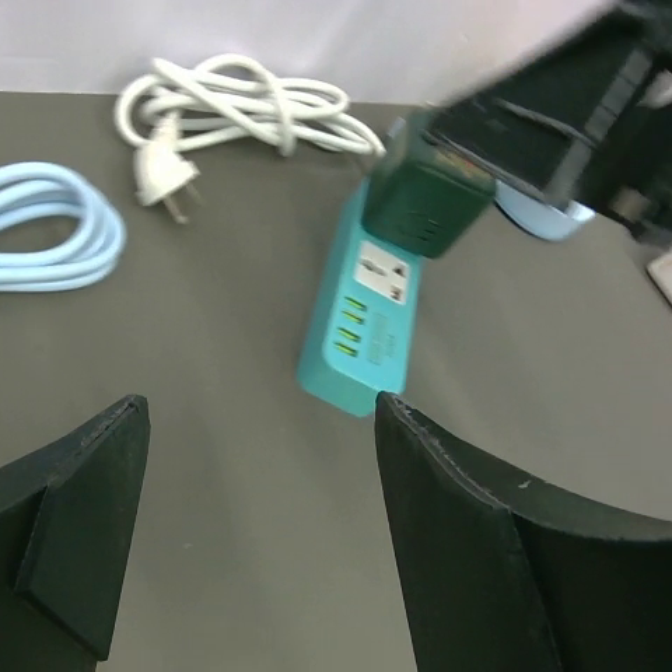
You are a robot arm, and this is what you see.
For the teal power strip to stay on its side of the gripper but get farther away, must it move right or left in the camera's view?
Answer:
right
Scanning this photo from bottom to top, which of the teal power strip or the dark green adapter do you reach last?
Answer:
the dark green adapter
